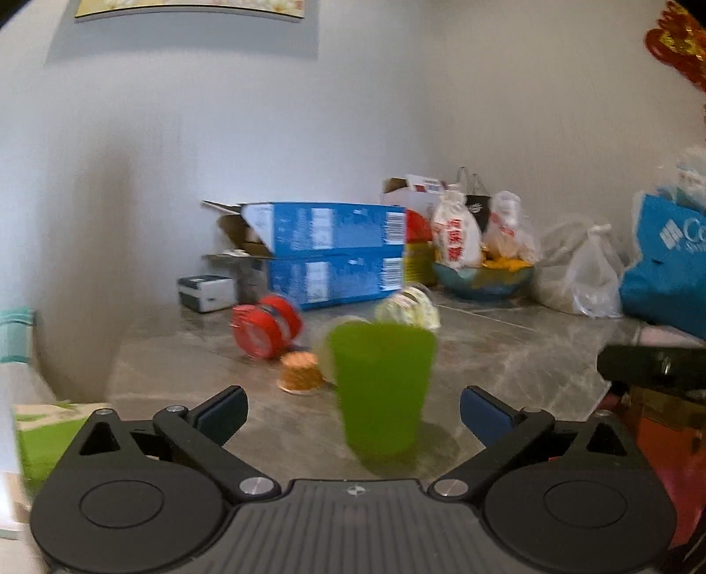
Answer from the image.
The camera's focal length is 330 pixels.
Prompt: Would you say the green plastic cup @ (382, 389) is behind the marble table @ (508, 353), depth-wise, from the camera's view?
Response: no

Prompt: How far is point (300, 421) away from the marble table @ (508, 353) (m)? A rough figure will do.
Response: Best guess: 0.28 meters.

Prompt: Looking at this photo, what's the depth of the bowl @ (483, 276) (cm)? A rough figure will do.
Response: Around 62 centimeters.

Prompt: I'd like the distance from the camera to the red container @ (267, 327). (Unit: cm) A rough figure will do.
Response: Maybe 38 centimeters.

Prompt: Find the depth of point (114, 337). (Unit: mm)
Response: 635 millimeters.

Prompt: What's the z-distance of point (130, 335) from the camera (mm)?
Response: Roughly 480 millimeters from the viewpoint.

